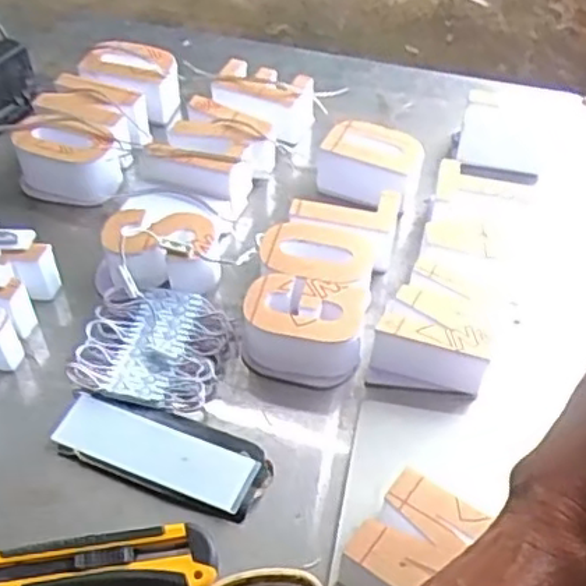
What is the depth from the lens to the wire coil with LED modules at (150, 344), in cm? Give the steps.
Opposite edges: (75, 350), (236, 350)
Physical size across the line of sight ≈ 11.8 cm
Apparent size = 236 - 75 = 161 px
Focal length ≈ 780 px
Depth = focal length · physical size / apparent size = 780 · 11.8 / 161 = 57.2 cm
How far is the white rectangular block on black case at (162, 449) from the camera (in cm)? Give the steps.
Opposite edges: (63, 415), (263, 490)
Physical size across the line of sight ≈ 14.2 cm
Apparent size = √((263 - 63)² + (490 - 415)²) = 214 px
Depth = focal length · physical size / apparent size = 780 · 14.2 / 214 = 51.8 cm
